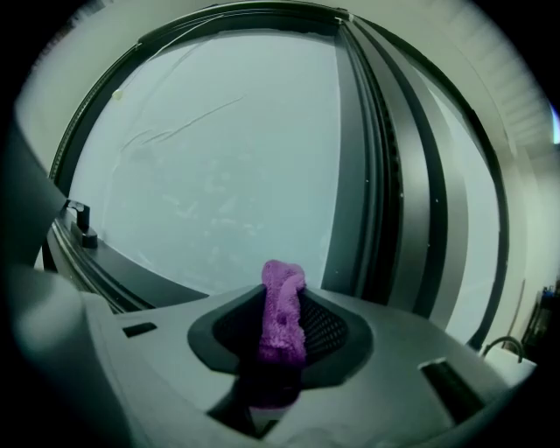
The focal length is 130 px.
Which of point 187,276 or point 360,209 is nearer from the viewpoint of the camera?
point 360,209

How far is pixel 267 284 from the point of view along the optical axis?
10.2cm

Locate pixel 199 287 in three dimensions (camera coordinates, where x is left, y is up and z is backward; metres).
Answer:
(0.097, -0.078, -0.134)

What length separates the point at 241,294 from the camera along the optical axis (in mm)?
84

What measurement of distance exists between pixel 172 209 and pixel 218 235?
72 millimetres

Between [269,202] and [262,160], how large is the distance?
0.052m

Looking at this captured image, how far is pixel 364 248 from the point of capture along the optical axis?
90mm

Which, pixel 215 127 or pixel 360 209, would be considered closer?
pixel 360 209

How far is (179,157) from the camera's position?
0.466ft

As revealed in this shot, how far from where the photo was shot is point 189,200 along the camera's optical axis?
0.458 ft

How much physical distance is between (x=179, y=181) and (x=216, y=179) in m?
0.053

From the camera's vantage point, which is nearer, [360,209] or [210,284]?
[360,209]

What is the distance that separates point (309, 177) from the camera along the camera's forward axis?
0.148 m

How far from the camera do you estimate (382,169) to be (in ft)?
0.284

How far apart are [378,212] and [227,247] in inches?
5.81

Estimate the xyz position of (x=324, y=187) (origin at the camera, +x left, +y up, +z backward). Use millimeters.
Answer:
(-51, 41, -148)

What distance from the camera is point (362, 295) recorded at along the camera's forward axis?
8.2 centimetres

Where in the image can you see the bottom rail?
[114,262]

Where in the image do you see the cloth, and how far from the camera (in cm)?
[283, 310], 8.7 cm
